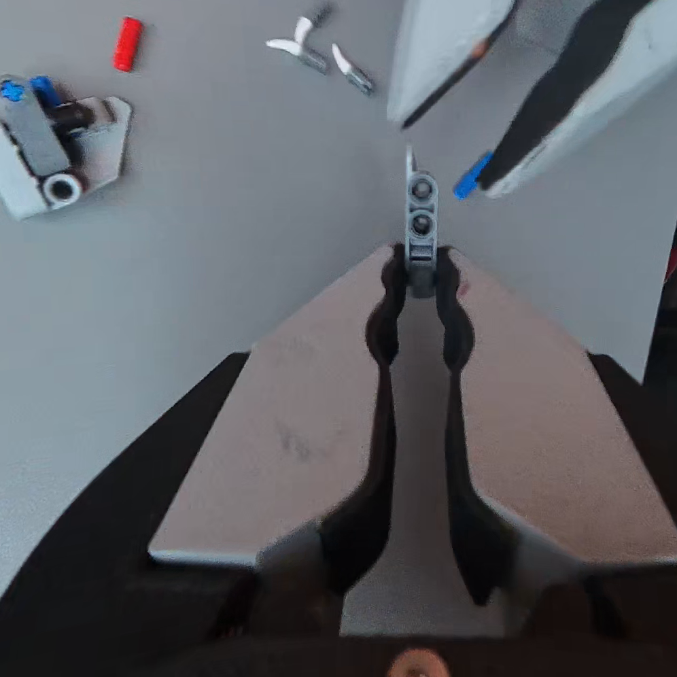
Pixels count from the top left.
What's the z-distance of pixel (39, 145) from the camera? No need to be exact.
Around 14 cm
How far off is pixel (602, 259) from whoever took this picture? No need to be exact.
Around 22 cm
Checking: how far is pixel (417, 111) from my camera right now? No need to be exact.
Around 10 cm
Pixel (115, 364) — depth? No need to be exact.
Around 16 cm
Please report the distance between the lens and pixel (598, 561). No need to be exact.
Around 6 cm
